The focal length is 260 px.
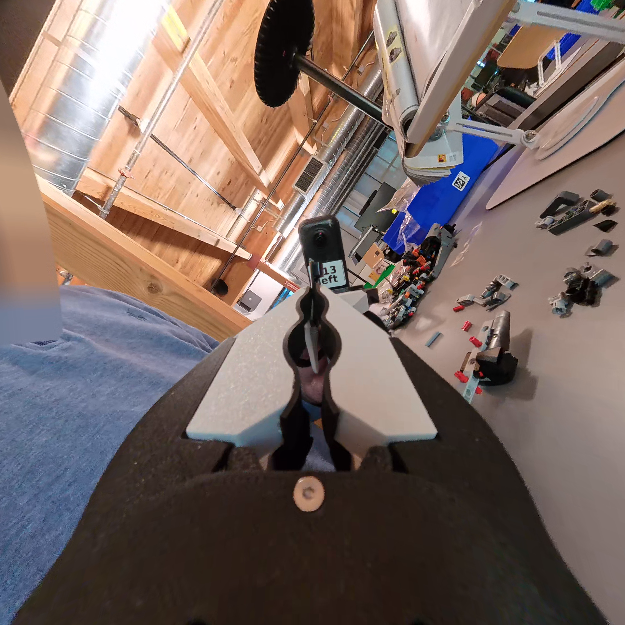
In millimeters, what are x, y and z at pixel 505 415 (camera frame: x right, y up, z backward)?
(123, -66, -167)

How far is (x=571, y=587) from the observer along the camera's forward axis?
4.2 cm

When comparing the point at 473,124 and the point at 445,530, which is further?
the point at 473,124

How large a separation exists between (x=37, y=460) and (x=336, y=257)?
279mm

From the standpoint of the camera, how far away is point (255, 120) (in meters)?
3.71

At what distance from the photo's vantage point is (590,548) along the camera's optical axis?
0.10 m

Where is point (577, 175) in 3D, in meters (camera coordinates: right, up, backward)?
(0.263, 0.136, -0.261)

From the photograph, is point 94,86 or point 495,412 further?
point 94,86

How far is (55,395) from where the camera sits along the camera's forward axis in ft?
0.65

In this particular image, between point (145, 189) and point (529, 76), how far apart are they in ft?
11.34

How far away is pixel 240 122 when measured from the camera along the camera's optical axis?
137.48 inches

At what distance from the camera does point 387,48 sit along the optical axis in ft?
1.33

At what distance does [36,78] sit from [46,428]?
2537 millimetres

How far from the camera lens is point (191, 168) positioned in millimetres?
3224

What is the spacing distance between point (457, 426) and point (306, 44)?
1.65m

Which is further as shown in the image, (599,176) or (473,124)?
(473,124)

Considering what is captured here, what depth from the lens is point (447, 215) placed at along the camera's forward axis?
63.2cm

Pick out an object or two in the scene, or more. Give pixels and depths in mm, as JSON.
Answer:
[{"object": "stand", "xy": [423, 102], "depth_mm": 355}, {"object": "partly built model", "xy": [490, 358], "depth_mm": 177}]
